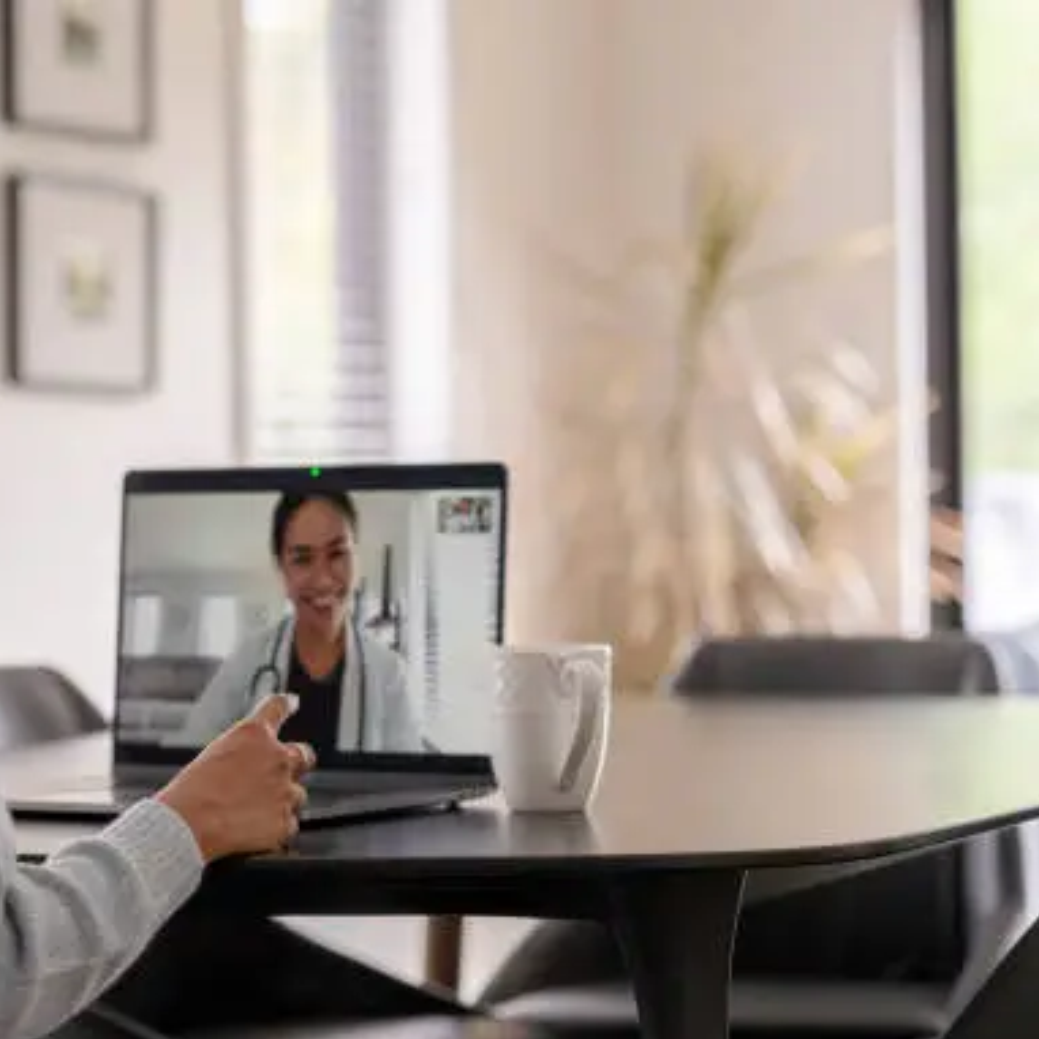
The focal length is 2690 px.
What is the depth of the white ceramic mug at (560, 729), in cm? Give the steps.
Edge pixels: (552, 645), (552, 812)
Real span ≈ 11.6 cm
Apparent span = 812 − 645 = 167 px
Depth = focal length × real span ÷ apparent span = 2690 × 11.6 ÷ 167 = 186.9 cm
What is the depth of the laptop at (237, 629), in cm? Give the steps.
Edge pixels: (0, 766), (495, 769)
Real span ≈ 35.8 cm
Apparent span = √((495 − 0)² + (769 − 766)²) = 495 px
Depth = focal length × real span ÷ apparent span = 2690 × 35.8 ÷ 495 = 194.5 cm
